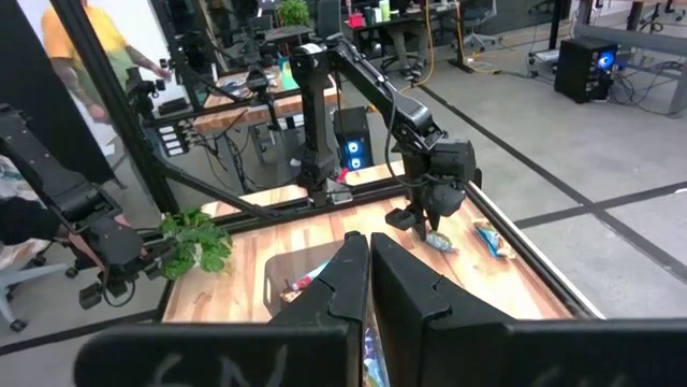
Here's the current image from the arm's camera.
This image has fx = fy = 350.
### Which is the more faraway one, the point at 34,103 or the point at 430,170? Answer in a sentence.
Between the point at 34,103 and the point at 430,170, the one lying at greater depth is the point at 34,103.

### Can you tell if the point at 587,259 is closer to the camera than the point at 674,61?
yes

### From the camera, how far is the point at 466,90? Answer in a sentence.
The camera is separated from the point at 466,90 by 3.98 m.

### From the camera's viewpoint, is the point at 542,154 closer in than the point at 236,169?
no

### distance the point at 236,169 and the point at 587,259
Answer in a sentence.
A string stretched from the point at 236,169 to the point at 587,259 would measure 1.85 m.

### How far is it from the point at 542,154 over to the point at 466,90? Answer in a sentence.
Measured point to point, the point at 542,154 and the point at 466,90 are 1.66 m apart.

